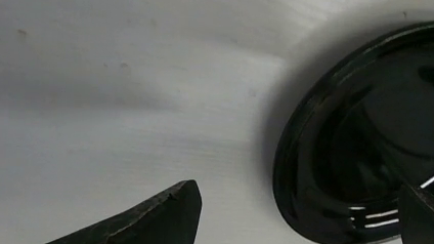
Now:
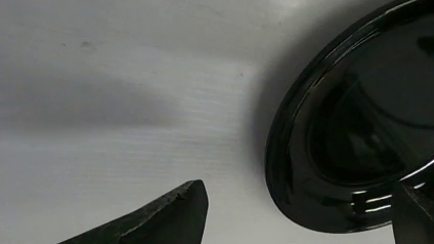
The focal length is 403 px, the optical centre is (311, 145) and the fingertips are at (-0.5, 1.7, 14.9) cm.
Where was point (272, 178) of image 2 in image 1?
[279, 188]
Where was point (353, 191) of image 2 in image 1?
[353, 206]
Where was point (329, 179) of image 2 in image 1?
[331, 194]
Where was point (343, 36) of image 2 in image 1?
[345, 61]
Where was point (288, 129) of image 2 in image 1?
[294, 143]
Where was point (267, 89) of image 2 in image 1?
[276, 109]
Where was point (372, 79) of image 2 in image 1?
[371, 102]
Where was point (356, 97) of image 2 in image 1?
[358, 118]
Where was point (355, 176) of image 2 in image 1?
[356, 194]
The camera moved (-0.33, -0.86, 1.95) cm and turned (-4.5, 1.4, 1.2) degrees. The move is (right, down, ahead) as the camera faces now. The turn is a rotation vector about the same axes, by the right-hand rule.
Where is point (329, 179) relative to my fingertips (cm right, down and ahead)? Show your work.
Same point in image 1: (331, 194)
Lens distortion: small, but the shift is too small to rely on once the turn is undone
Depth by eye ≈ 22.0 cm
Right of the camera = (x − centre x) × depth / focal length = (329 − 311) × 22.0 / 403 = 1.0 cm
Down from the camera = (y − centre y) × depth / focal length = (179 − 145) × 22.0 / 403 = 1.9 cm
Offset = (right, down, depth) − fingertips = (1.0, 1.9, 22.0) − (-0.5, 1.7, 14.9) = (1.5, 0.2, 7.1) cm
Between the fingers? no
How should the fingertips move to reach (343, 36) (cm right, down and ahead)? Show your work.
Same point in image 1: (345, 61)
Lens distortion: small
With the camera's turn undone = (345, 61) rotated by (4.5, -1.4, -1.2) degrees = (334, 27)
Disparity in x = 334 − 343 = -9 px, too small to triangulate
Depth by eye ≈ 15.4 cm
Right of the camera = (x − centre x) × depth / focal length = (343 − 311) × 15.4 / 403 = 1.2 cm
Down from the camera = (y − centre y) × depth / focal length = (36 − 145) × 15.4 / 403 = -4.2 cm
Offset = (right, down, depth) − fingertips = (1.2, -4.2, 15.4) − (-0.5, 1.7, 14.9) = (1.7, -5.9, 0.5) cm
Between the fingers? no
